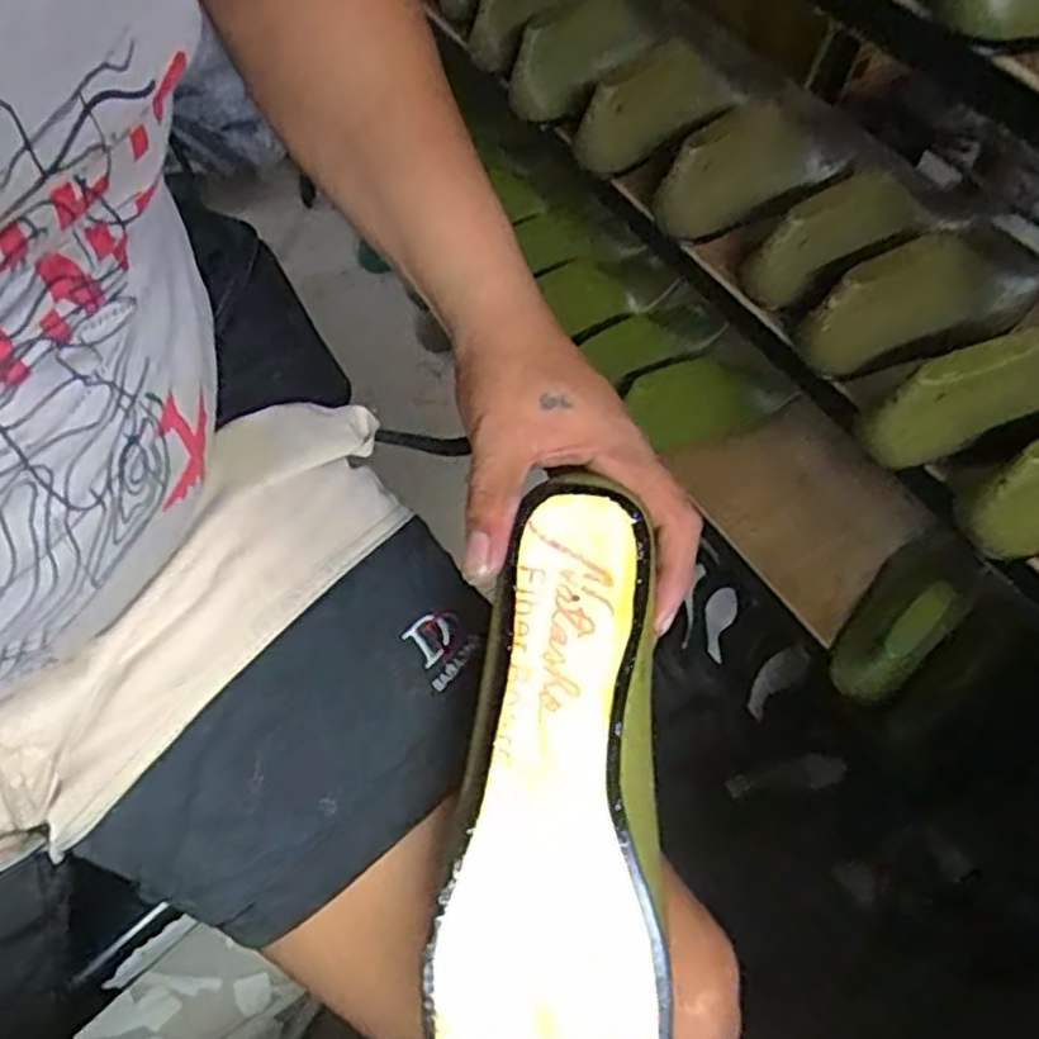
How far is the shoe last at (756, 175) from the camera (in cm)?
71.0
